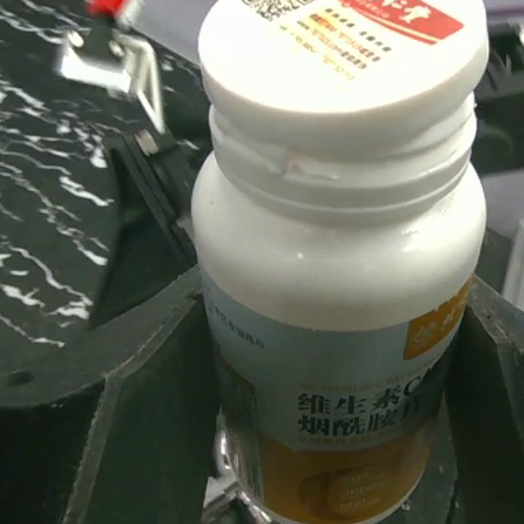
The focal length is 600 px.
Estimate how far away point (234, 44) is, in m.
0.077
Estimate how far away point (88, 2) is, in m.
0.819
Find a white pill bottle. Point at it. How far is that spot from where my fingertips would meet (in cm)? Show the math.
Where the fingertips would meet: at (331, 270), depth ≈ 14.9 cm
White pill bottle: at (340, 263), depth ≈ 8.2 cm
Ahead = object depth − fingertip depth = 8.2 − 14.9 = -6.7 cm
Right of the fingertips ≈ 0.2 cm
Down from the fingertips ≈ -0.9 cm
Straight-line distance = √(ahead² + right² + down²) = √((-6.7)² + 0.2² + (-0.9)²) = 6.8 cm
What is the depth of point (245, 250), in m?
0.085
